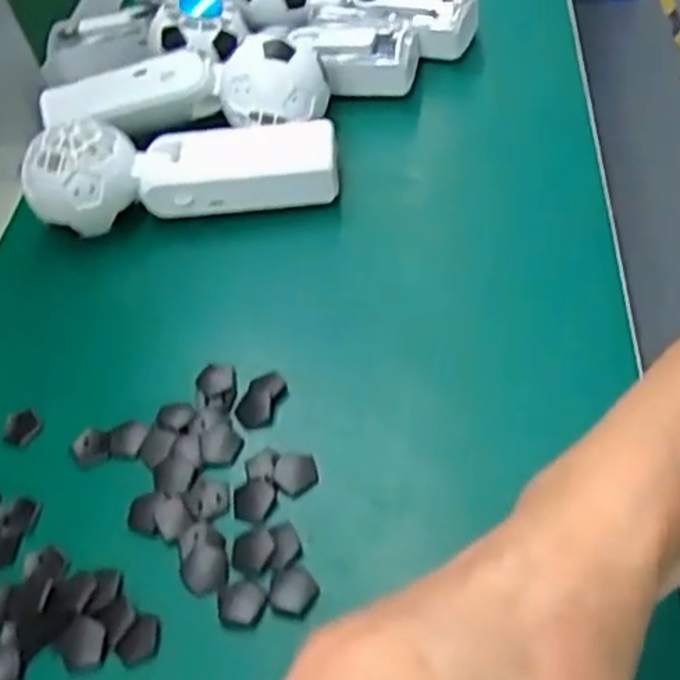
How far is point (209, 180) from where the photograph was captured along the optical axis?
438 mm

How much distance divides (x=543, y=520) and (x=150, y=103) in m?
0.365

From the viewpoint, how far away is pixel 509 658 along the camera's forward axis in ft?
0.598

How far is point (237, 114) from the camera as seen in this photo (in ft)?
1.524

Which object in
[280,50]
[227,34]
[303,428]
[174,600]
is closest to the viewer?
[174,600]

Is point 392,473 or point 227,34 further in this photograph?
point 227,34

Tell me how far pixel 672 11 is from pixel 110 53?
5.465 feet

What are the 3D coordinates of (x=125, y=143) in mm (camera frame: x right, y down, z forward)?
(-121, -111, 457)

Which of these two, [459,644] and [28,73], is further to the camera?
[28,73]

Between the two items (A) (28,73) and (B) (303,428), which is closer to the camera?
(B) (303,428)

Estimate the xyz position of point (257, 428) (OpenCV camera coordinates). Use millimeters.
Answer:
(-37, 40, 367)

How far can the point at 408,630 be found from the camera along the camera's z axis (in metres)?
0.186

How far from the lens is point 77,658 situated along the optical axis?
1.038ft

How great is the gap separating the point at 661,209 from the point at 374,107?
1759 millimetres

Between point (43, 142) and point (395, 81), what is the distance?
0.210 m

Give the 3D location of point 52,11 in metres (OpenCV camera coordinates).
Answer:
(-0.278, -0.317, 0.774)

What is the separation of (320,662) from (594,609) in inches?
2.52

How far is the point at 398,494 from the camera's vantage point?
33.9 centimetres

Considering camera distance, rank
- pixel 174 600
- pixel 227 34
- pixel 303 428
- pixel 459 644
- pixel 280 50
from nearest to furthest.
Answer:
1. pixel 459 644
2. pixel 174 600
3. pixel 303 428
4. pixel 280 50
5. pixel 227 34

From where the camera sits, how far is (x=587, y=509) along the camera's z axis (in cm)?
21.3

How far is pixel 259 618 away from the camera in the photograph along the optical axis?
0.313 m

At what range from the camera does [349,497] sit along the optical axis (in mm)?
341

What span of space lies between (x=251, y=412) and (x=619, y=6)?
70.77 inches
